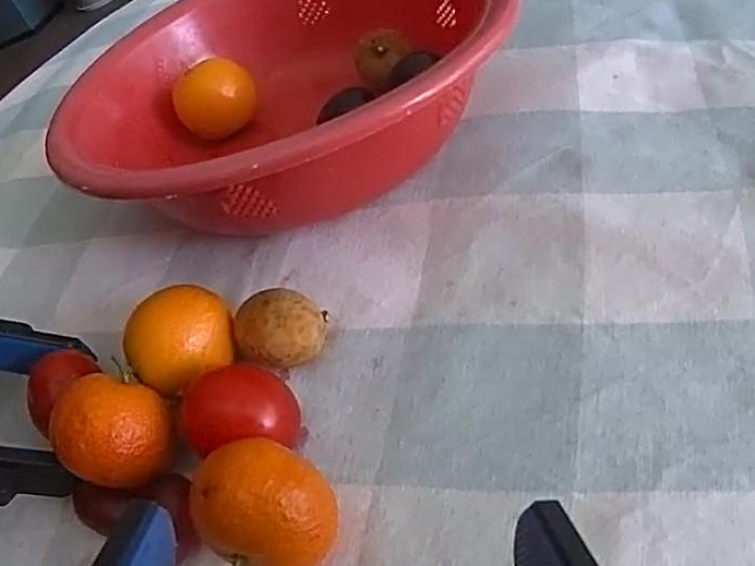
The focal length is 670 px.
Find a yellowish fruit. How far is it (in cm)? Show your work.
Location: (279, 325)
Opposite edges: (234, 328), (326, 328)
Apparent size = 326 − 234 = 92 px
Actual size ≈ 2.9 cm
Distance from the camera = focal length × actual size / apparent size = 670 × 2.9 / 92 = 21.1 cm
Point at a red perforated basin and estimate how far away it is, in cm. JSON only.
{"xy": [291, 20], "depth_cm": 31.5}
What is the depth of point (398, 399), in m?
0.195
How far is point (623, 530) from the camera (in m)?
0.150
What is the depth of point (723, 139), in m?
0.213
